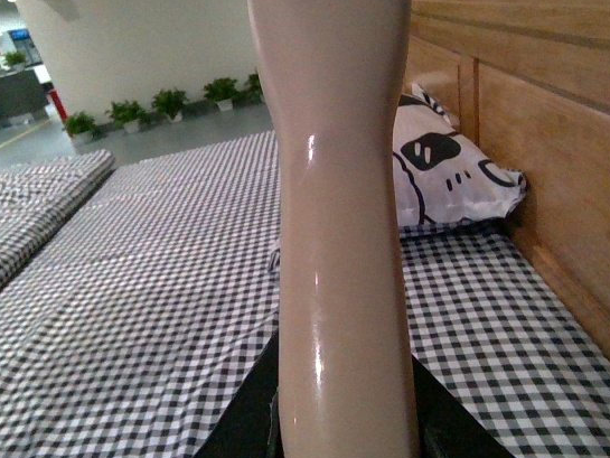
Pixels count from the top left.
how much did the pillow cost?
the photo doesn't show a price, so i can't tell what the pillow cost.
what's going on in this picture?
a long, glossy beige-pink object is held upright close to the camera, with a black and white checkered bed, a printed pillow, wood paneling and some potted plants behind it.
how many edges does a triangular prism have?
a triangular prism has nine edges.
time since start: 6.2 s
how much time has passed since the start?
6.2 seconds
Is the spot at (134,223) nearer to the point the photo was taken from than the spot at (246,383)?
No
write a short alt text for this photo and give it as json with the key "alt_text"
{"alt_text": "a smooth pinkish-beige object in front of a checkered bed with a cartoon-print pillow"}
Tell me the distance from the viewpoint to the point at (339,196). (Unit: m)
0.088
